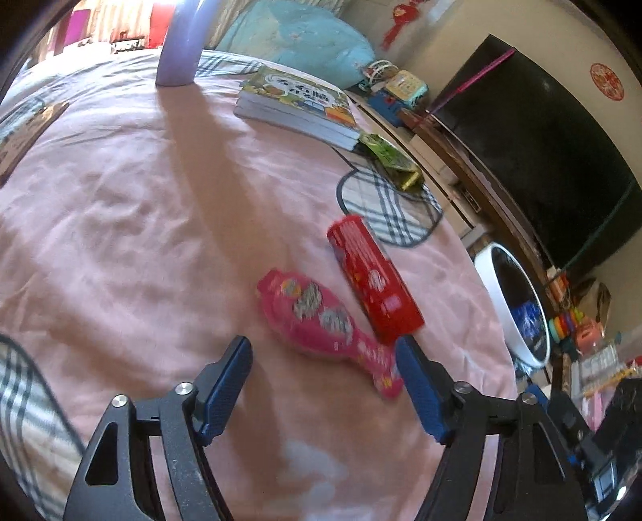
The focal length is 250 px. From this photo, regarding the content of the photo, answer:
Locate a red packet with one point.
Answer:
[373,281]

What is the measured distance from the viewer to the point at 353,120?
0.292 meters

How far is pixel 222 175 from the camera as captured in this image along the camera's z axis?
17.3 centimetres

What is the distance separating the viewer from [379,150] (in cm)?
27.7

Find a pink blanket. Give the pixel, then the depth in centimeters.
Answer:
[120, 209], 11.9 centimeters

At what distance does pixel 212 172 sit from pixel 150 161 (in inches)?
2.23

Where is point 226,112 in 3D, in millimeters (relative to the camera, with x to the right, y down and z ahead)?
(-113, -187, 225)

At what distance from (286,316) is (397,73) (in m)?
1.602

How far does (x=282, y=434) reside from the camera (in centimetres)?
10.4

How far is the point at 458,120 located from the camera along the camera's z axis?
991 millimetres

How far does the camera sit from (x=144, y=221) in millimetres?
124

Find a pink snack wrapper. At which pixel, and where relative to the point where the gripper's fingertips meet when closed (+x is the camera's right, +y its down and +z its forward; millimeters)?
(317,321), offset (-3, -12, -7)

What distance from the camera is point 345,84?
120.2 cm

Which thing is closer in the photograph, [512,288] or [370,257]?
[370,257]

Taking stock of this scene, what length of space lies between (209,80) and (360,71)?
136.9cm

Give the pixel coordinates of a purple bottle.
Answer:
(181, 44)

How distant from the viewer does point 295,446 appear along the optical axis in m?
0.103

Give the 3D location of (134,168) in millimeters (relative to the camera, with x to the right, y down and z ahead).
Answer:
(-147, -83, 137)

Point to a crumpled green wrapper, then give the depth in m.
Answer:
(391, 160), 0.272 m

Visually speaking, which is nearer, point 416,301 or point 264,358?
point 264,358

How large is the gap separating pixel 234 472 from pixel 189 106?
331mm

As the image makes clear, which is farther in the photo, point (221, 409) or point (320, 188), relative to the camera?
point (320, 188)
